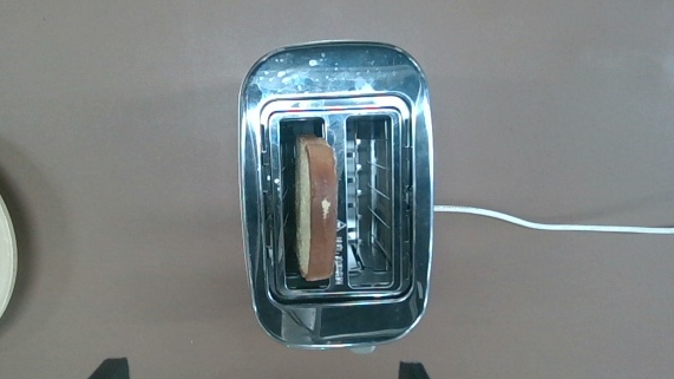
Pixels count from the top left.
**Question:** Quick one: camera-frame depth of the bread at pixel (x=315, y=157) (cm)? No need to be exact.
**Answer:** 32 centimetres.

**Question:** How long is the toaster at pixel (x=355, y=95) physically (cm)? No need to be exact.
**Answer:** 25 centimetres.

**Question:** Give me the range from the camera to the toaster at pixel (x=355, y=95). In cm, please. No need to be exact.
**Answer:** 35 centimetres.

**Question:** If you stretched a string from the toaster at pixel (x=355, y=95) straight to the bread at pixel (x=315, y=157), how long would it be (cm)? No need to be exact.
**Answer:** 7 centimetres.

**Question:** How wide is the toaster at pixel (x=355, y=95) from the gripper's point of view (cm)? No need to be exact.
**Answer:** 15 centimetres.

